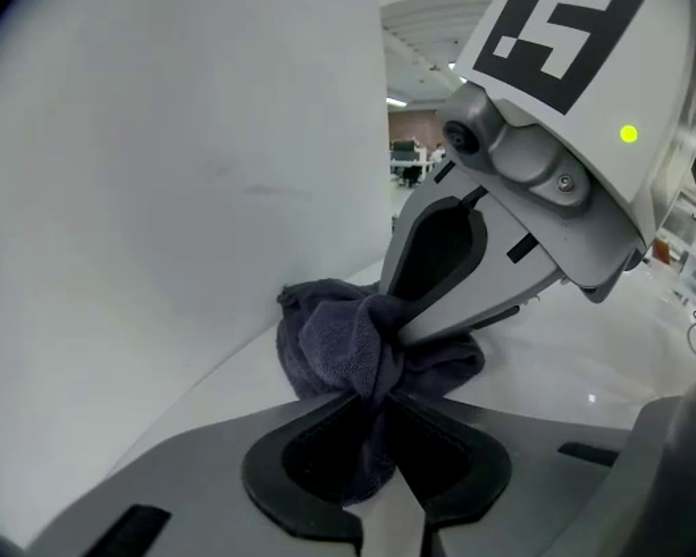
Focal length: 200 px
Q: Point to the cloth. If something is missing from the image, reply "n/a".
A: (x=330, y=347)
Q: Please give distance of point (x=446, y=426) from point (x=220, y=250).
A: It's about 0.15 meters.
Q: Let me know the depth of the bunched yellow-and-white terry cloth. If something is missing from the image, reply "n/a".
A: n/a
